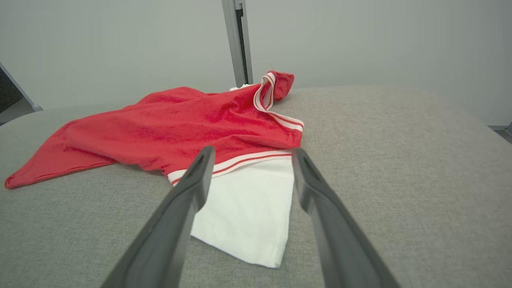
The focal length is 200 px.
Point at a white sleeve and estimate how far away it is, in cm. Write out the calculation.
Position in the image: (248, 207)
Endpoints: (234, 257), (256, 160)
Apparent span = √((256 − 234)² + (257 − 160)²) = 99 px
Actual span ≈ 10.5 cm
Distance = focal length × actual span ÷ apparent span = 200 × 10.5 ÷ 99 = 21.2 cm
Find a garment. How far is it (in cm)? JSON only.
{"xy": [188, 123], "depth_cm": 28.9}
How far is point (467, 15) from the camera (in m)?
0.49
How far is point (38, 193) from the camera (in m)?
0.24
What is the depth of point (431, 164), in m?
0.22
